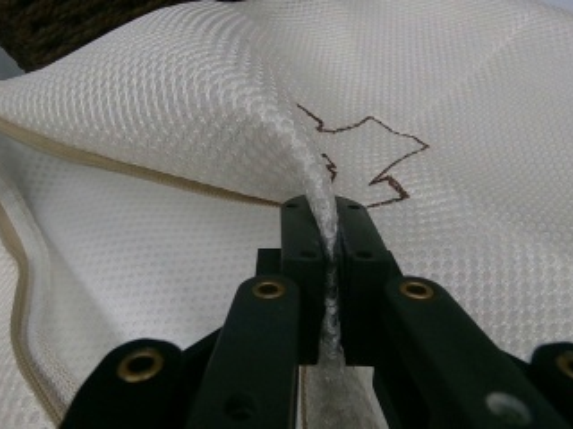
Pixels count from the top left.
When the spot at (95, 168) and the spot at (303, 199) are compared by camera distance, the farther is the spot at (95, 168).
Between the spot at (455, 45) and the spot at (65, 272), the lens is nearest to the spot at (65, 272).
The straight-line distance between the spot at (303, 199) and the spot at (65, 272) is 10.9 centimeters.
